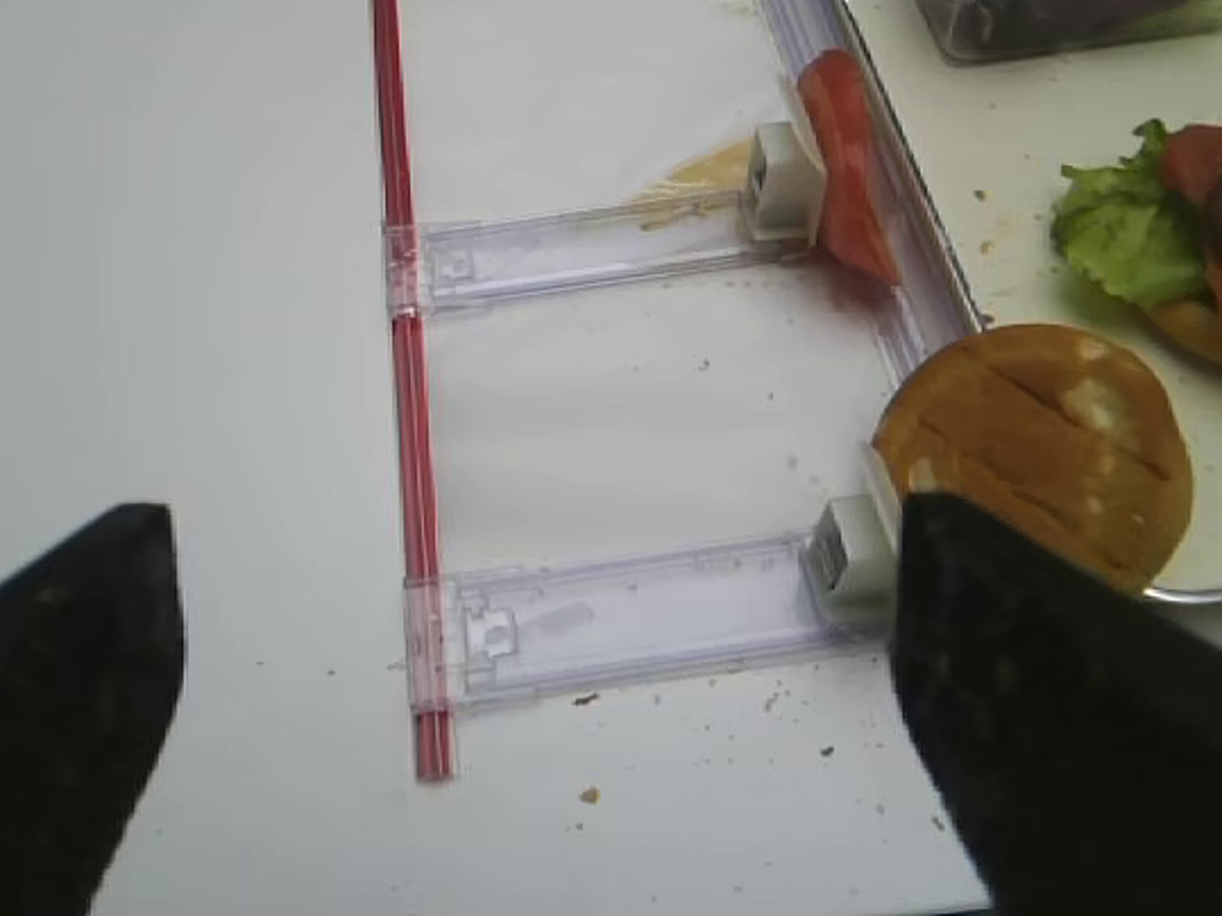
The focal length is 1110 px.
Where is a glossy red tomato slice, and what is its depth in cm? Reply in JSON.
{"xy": [833, 89], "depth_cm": 33.8}
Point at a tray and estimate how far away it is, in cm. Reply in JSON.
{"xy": [985, 134], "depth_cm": 37.4}
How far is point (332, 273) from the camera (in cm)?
36.3
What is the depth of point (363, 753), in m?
0.290
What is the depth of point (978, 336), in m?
0.291
